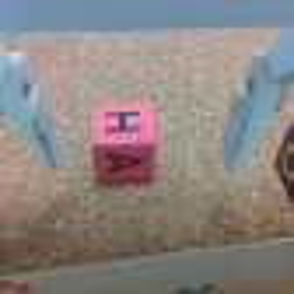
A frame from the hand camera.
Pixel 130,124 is 3.7 cm above the table.
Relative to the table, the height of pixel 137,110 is 3.8 cm.
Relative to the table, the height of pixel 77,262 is 0.0 cm.
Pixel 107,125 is 3.7 cm above the table.
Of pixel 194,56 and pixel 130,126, pixel 130,126 is higher.
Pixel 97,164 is 1.8 cm above the table.
